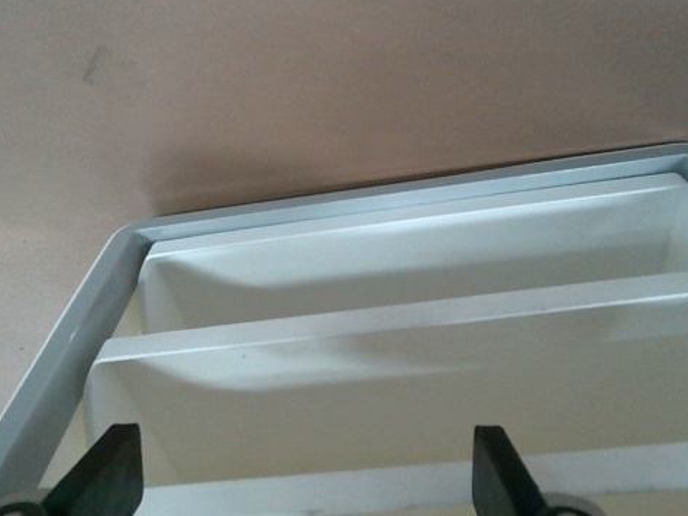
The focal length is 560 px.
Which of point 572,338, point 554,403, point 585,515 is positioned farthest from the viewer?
point 554,403

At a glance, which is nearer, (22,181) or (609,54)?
(609,54)

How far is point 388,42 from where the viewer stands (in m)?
0.232

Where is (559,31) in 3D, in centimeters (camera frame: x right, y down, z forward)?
(8.8, -9.3, 22.7)

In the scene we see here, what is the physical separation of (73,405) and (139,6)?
0.159m

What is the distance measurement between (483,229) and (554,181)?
0.126 feet

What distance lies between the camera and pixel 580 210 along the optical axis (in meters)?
0.252

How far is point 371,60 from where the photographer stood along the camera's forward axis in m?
0.237

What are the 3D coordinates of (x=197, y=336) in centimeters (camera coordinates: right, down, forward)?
(-5.7, 3.1, 21.9)

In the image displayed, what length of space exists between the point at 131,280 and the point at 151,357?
0.188ft

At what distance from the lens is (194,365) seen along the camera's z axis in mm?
220

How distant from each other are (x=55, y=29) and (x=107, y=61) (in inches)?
0.92

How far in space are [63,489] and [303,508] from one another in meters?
0.063

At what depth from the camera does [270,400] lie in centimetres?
23.3

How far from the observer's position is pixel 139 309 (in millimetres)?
260

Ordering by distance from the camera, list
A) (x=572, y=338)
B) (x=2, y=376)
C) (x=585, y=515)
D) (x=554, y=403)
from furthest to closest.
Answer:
(x=2, y=376), (x=554, y=403), (x=572, y=338), (x=585, y=515)

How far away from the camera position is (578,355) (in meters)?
0.214

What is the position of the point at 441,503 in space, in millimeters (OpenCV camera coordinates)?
(26, 65, 149)

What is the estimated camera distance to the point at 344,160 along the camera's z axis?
10.49 inches

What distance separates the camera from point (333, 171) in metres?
0.271

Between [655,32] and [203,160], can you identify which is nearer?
[655,32]

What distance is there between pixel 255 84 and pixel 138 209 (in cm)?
9.4

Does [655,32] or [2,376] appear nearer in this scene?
[655,32]
